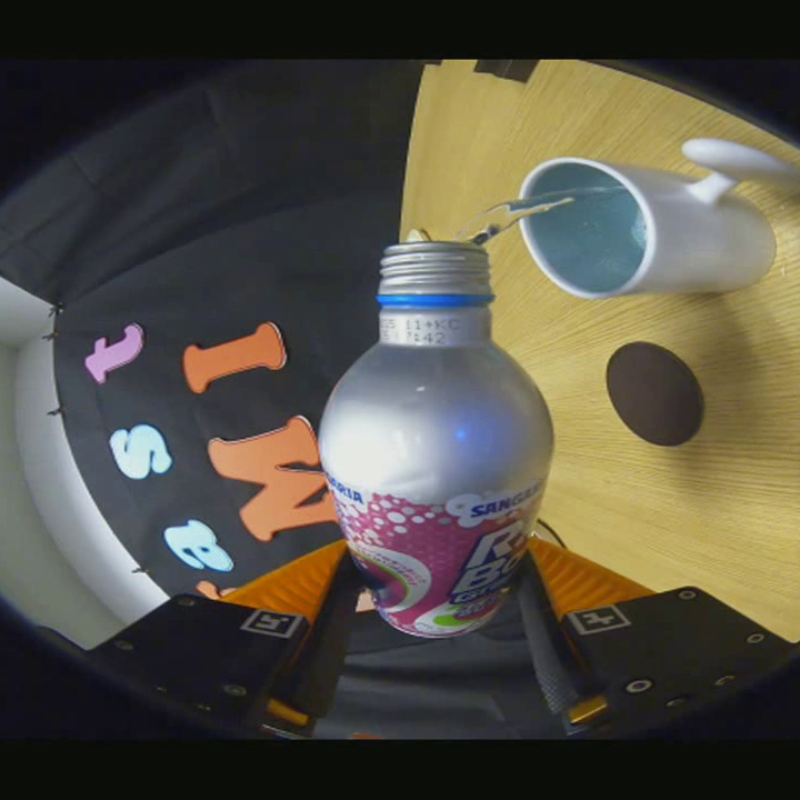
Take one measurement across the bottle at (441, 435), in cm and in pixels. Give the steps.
Physical span ≈ 6.1 cm
Edges: (325, 470), (545, 405)
Apparent span = sqrt((545 - 325)^2 + (470 - 405)^2) = 229 px
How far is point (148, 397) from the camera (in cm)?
72.2
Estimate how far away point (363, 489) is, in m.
0.086
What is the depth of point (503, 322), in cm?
40.5
